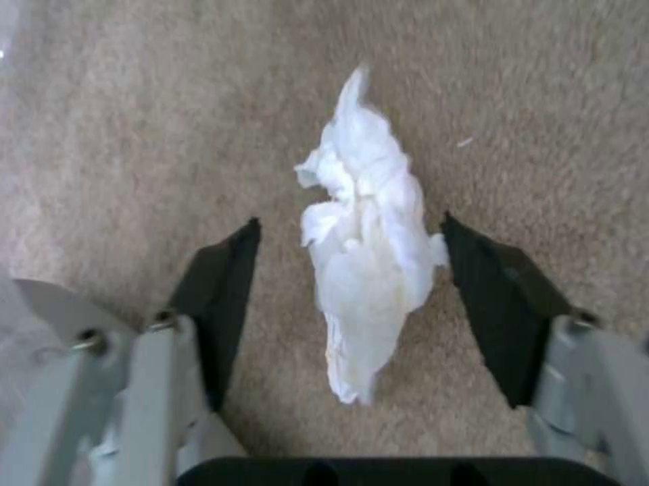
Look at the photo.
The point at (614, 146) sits 12.1 centimetres from the camera.
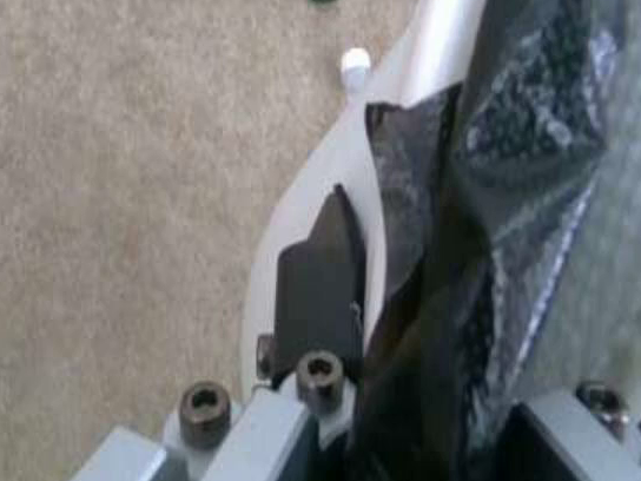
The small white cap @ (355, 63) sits 61.2 centimetres from the camera.
